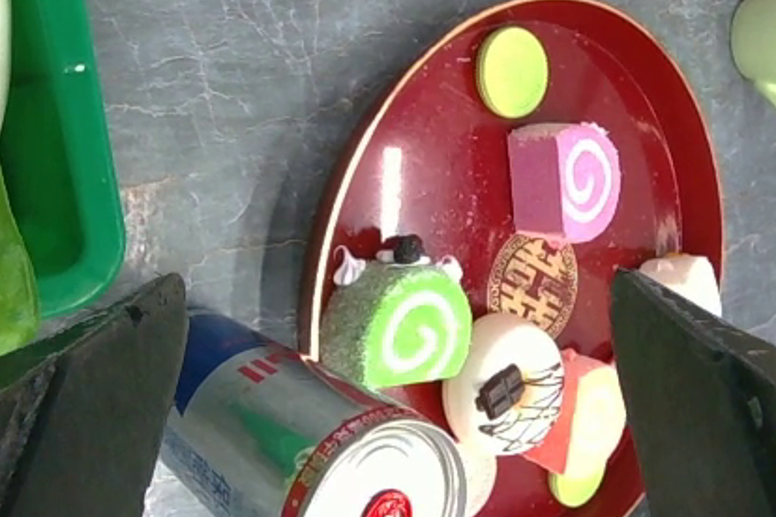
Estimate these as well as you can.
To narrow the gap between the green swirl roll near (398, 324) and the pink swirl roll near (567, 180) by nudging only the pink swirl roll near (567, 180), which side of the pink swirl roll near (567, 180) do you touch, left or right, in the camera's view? right
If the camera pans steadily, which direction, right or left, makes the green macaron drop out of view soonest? left
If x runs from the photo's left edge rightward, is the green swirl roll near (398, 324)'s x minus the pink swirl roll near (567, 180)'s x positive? no
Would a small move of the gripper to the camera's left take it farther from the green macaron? yes
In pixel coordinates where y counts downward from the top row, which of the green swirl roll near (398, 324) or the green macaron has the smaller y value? the green macaron
